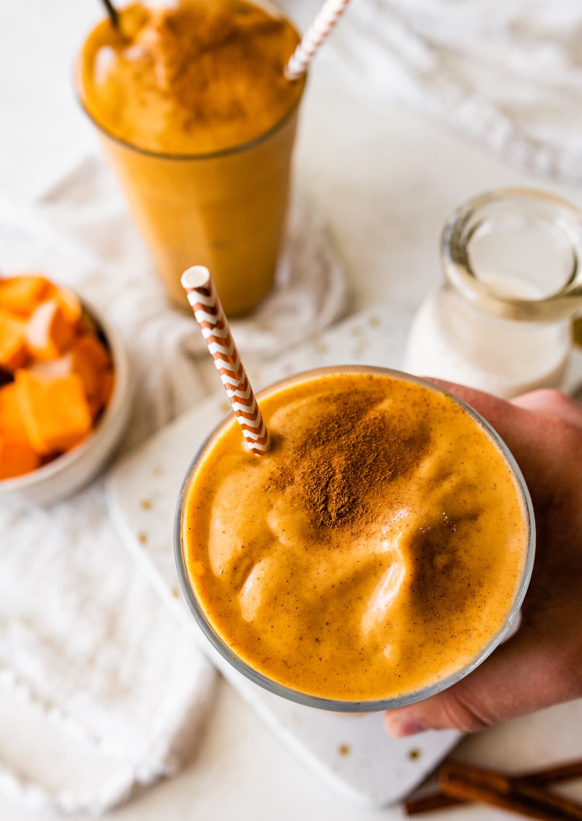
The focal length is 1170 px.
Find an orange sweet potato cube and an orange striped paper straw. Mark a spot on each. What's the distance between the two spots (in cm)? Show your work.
Orange sweet potato cube: pixel (53, 410), depth ≈ 38.7 cm
Orange striped paper straw: pixel (226, 355), depth ≈ 27.7 cm
Gap in the image plane ≈ 6.4 cm
Depth gap = 38.7 - 27.7 = 11.0 cm
Straight-line distance = sqrt(gap in the image plane^2 + depth gap^2) = sqrt(6.4^2 + 11.0^2) = 12.7 cm
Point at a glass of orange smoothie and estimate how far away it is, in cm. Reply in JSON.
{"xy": [355, 541], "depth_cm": 29.2}
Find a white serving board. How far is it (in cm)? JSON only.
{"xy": [153, 552], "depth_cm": 40.5}
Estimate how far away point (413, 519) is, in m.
0.29
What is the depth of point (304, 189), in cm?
47.9
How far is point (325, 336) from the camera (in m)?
0.45
